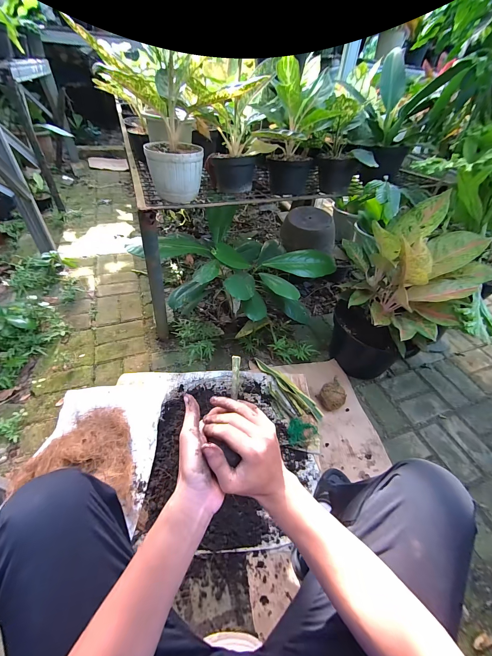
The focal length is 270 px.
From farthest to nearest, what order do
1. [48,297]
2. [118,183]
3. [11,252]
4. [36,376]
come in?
[118,183], [11,252], [48,297], [36,376]

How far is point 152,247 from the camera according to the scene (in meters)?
0.824

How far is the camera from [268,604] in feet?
2.045

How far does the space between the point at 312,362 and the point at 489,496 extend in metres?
0.664

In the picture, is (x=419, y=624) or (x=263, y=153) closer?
(x=419, y=624)

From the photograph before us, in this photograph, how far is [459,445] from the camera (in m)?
0.923

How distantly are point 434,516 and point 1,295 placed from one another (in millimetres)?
1732

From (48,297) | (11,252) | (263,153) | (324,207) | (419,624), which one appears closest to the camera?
(419,624)

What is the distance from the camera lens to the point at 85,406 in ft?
2.949

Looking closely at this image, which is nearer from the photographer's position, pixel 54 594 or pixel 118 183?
pixel 54 594

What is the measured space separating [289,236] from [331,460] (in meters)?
1.022

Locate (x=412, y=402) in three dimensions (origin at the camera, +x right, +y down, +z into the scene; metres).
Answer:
(0.644, 0.288, 1.040)

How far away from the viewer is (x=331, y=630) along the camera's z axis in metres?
0.352

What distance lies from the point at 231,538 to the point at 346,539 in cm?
49.1

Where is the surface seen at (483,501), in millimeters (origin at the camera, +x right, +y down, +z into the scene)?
(708, 519, 801)

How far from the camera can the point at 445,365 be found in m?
1.190

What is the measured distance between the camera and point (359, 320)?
3.301 feet

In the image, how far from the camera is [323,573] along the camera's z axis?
306mm

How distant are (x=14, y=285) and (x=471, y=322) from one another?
192.2cm

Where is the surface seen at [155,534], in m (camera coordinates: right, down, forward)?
(-0.096, 0.218, 0.283)

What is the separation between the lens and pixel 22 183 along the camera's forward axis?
1.148 meters

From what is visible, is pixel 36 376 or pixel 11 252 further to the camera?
pixel 11 252

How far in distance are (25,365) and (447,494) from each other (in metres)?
1.293
